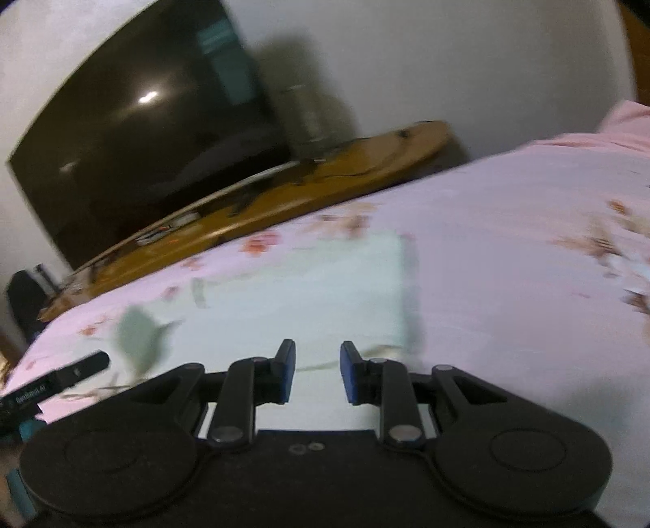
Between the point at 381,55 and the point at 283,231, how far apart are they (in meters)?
0.834

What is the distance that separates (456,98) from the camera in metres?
0.881

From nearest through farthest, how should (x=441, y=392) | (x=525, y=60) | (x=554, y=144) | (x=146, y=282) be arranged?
(x=441, y=392), (x=554, y=144), (x=146, y=282), (x=525, y=60)

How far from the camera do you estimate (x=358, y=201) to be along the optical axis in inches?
17.07

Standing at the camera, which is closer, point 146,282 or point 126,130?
point 146,282

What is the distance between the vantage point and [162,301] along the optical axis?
42.2 cm

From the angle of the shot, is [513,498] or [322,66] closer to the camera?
[513,498]

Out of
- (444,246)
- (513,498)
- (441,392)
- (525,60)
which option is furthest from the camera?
(525,60)

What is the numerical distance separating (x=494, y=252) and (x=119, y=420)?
0.973ft

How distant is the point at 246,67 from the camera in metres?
0.653

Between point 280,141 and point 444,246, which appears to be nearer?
point 444,246

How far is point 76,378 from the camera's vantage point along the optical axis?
0.675 feet

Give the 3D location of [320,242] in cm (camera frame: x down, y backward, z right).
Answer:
(-4.6, -37.6, -0.1)

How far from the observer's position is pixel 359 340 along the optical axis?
236 mm

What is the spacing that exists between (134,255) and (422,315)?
1144 millimetres

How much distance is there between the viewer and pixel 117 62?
1.902 ft

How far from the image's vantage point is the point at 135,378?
0.297 m

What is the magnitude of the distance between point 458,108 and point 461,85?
95mm

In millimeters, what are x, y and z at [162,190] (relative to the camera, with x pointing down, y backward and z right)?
(-296, -877, -530)

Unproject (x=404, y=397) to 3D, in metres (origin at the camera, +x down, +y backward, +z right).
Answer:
(0.031, -0.074, 0.022)

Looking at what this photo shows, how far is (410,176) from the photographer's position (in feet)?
2.408

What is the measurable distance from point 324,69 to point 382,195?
0.750 metres

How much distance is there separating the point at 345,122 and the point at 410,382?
3.546 ft
